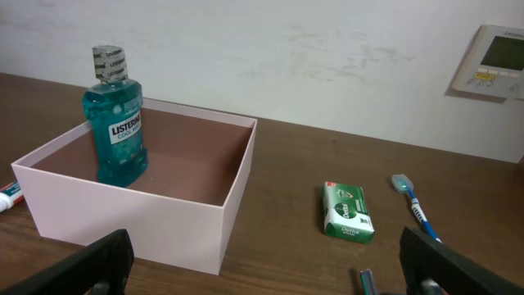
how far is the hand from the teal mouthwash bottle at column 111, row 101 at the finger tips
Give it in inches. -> 10.5
